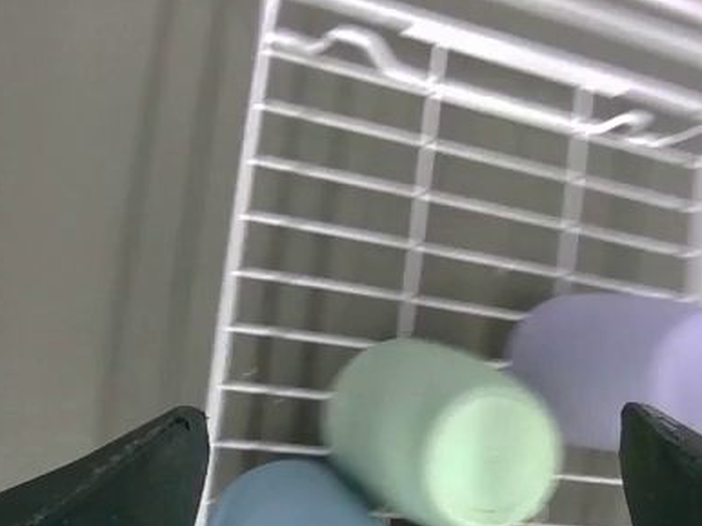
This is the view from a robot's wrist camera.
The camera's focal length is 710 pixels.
Question: Looking at the picture, what's the actual width of the green cup seen at <439, 434>?
Options: 0.06 m | 0.14 m | 0.03 m | 0.01 m
Answer: 0.06 m

Question: From where the camera stands, is the green cup seen at <439, 434> or the dish rack closer?
Options: the dish rack | the green cup
Answer: the green cup

Question: Length of the straight line joining the dish rack seen at <495, 115> and the green cup seen at <439, 434>?
Options: 0.47 m | 0.24 m | 1.88 m | 0.94 m
Answer: 0.24 m

